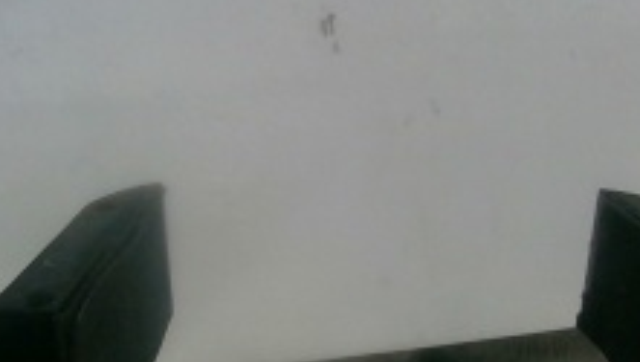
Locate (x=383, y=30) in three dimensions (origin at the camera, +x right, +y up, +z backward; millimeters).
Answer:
(27, 64, -268)

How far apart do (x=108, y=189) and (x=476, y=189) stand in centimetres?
16.8

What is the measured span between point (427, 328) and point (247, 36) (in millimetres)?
166

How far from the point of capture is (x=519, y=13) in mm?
269

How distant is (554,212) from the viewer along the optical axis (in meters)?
0.30

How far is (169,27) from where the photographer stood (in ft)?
0.86

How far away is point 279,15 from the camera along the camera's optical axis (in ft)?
0.86

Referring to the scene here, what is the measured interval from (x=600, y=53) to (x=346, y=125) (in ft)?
0.38

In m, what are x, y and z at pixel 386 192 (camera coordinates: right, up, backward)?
(0.031, -0.005, -0.291)

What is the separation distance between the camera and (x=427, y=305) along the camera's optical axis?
1.018 feet

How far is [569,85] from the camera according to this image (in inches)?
11.03

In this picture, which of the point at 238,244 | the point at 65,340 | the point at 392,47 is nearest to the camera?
the point at 65,340

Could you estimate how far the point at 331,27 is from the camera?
10.48 inches

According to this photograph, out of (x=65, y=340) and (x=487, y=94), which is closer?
(x=65, y=340)

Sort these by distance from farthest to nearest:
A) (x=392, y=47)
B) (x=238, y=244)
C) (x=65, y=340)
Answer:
1. (x=238, y=244)
2. (x=392, y=47)
3. (x=65, y=340)

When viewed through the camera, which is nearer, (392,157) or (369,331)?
(392,157)

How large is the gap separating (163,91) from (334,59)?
0.245ft

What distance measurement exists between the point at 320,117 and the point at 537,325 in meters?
0.15

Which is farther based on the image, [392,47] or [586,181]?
[586,181]

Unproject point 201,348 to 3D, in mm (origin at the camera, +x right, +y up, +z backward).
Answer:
(-59, -83, -310)

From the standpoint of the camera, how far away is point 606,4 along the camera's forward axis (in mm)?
270

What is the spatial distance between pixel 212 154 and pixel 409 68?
3.72 inches

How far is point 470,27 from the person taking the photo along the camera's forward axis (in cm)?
27.0
